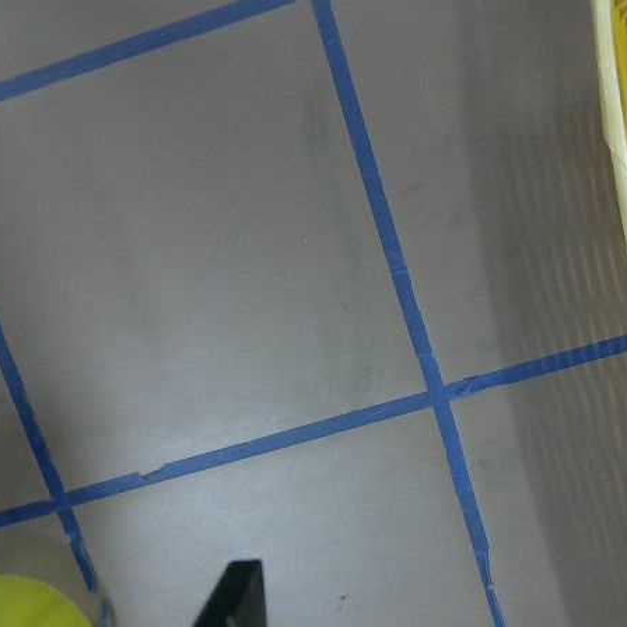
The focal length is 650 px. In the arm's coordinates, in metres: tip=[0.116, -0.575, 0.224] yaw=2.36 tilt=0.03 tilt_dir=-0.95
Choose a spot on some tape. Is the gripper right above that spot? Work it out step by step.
Tape: pixel (21, 623)
Spot straight below the gripper: (444, 398)
Offset right in the image ~ -0.249 m
Offset up in the image ~ -0.124 m
Image right, in the arm's axes = (cos(yaw), sin(yaw)) = (cos(2.36), sin(2.36)) = (-0.710, 0.704)
Image up, in the arm's axes = (-sin(yaw), cos(yaw)) = (-0.704, -0.710)
Move = offset right * image right + offset up * image up = -0.249 * (-0.710, 0.704) + (-0.124) * (-0.704, -0.710) = (0.264, -0.087) m
Target = tip + move = (0.116, -0.575) + (0.264, -0.087) = (0.380, -0.662) m
Length of the move = sqrt(0.264**2 + (-0.087)**2) = 0.278 m
Lined up (within 0.02 m)? 0.278 >= 0.02, so no
